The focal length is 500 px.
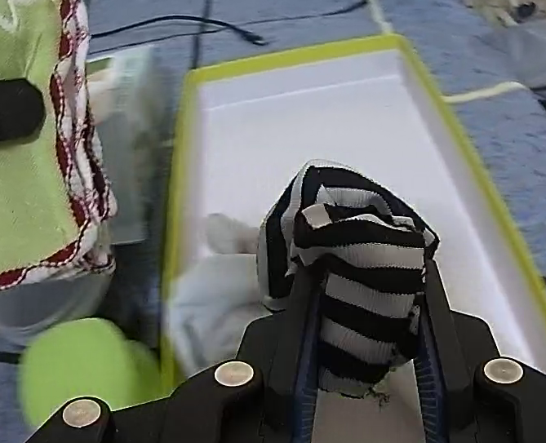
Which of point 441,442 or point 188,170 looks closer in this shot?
point 441,442

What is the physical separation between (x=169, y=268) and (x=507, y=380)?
0.575 ft

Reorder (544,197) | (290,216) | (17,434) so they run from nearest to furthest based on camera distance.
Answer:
(290,216), (17,434), (544,197)

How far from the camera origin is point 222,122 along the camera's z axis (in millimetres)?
341

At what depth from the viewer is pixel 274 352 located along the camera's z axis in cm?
9.2

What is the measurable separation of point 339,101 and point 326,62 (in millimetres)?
29

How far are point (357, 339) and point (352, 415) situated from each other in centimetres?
11.2

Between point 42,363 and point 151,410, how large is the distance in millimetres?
115

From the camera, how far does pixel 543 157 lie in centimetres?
26.6

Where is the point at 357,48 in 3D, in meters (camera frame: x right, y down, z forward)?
(0.056, -0.118, 0.327)

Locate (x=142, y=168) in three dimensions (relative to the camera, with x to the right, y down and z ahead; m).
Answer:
(-0.073, -0.028, 0.274)

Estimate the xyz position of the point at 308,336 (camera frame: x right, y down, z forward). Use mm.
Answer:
(6, 22, 94)

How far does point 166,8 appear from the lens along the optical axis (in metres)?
0.50

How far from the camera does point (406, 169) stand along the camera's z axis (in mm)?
281

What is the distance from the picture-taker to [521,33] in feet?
2.10

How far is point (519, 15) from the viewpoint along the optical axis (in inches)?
26.69

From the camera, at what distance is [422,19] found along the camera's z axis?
1.249ft

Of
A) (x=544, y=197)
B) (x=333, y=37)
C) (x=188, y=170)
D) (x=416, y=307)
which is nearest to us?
(x=416, y=307)

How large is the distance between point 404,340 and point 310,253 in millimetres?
27

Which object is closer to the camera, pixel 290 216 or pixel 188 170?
pixel 290 216

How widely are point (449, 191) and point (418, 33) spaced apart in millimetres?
173

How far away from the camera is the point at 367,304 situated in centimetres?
9.9
